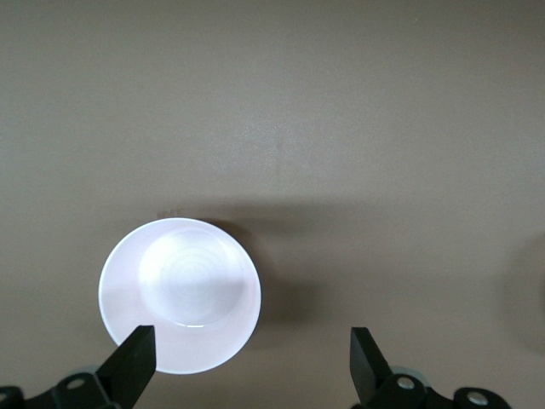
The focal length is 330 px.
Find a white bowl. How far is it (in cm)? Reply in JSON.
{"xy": [179, 276], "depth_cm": 28.7}
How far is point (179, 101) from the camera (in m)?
0.274
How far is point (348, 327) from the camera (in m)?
0.294
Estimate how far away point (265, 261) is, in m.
0.288
